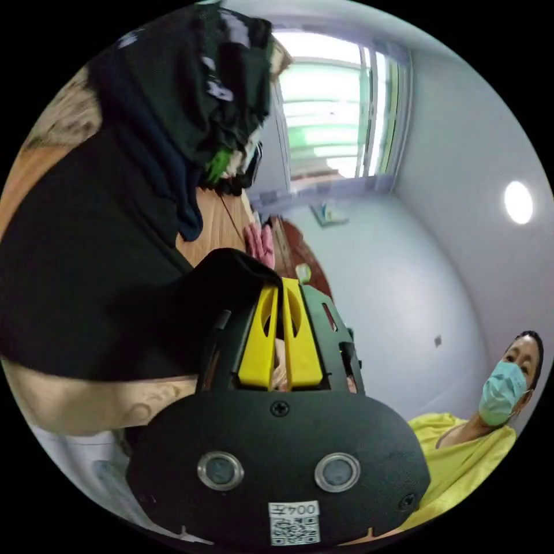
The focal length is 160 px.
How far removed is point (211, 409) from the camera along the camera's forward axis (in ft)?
0.143

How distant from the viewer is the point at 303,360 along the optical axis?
6.8 cm

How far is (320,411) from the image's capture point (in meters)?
0.044

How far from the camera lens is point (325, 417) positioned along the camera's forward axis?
0.138 ft

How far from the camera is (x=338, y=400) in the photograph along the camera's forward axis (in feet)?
0.153

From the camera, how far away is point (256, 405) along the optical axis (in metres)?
0.046

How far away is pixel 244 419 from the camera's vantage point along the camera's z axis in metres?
0.042

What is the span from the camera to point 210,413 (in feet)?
0.139

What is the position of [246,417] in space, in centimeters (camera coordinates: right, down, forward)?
(-1.1, 4.5, 4.2)

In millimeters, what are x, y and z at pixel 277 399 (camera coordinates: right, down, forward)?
(0, 41, 48)

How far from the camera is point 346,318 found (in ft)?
6.176
